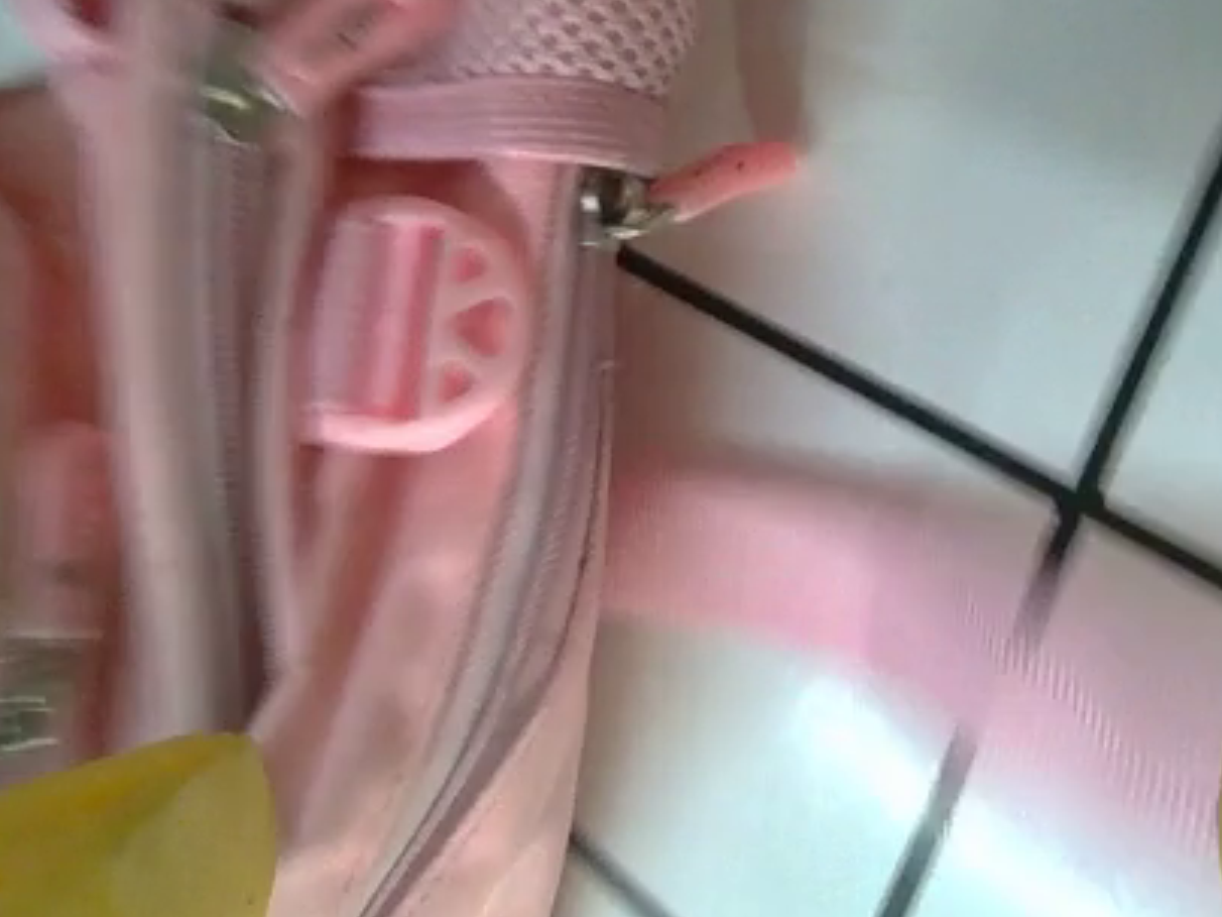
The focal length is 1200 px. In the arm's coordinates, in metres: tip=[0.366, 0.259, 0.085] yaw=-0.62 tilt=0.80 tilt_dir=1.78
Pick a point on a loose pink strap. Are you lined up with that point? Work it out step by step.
Loose pink strap: at (954, 624)
Where the gripper would land, going straight down: (1089, 628)
Error right in the image ≈ -0.019 m
Error up in the image ≈ -0.001 m
Image right, in the arm's axes = (cos(yaw), sin(yaw)) = (cos(-0.62), sin(-0.62)) = (0.814, -0.581)
Image up, in the arm's axes = (-sin(yaw), cos(yaw)) = (0.581, 0.814)
Move = error right · image right + error up · image up = -0.019 · (0.814, -0.581) + (-0.001) · (0.581, 0.814) = (-0.016, 0.010) m
Goal = tip + move = (0.366, 0.259) + (-0.016, 0.010) = (0.350, 0.269) m
Length of the move = √((-0.016)² + 0.010²) = 0.019 m
Lined up (within 0.02 m)? 0.019 < 0.02, so yes
